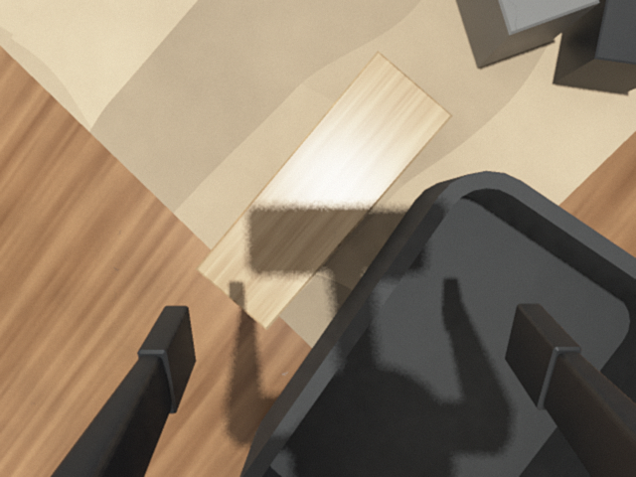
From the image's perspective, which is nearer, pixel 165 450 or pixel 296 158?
pixel 296 158

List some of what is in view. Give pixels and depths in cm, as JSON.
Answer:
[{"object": "block", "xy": [324, 190], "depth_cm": 15.5}, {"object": "tray", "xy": [453, 344], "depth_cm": 17.4}]

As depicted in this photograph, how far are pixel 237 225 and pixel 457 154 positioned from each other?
3.76 inches

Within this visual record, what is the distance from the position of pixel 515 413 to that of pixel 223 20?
0.207 metres

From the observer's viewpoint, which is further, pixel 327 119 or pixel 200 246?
pixel 200 246

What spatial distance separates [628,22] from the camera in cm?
13.8

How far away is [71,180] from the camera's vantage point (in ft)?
0.594

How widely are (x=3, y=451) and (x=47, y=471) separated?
22 millimetres

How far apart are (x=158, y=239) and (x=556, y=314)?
0.568 ft

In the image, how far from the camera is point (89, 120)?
17.8 centimetres

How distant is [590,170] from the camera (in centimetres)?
17.0

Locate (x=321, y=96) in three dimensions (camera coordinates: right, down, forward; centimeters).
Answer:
(0.1, -6.0, 17.2)

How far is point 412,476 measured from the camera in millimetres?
178

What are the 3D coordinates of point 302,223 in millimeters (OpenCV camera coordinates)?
(-6, -6, 156)

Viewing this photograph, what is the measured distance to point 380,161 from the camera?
0.153m

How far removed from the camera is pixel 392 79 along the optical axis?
151 millimetres

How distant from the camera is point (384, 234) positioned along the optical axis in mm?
175
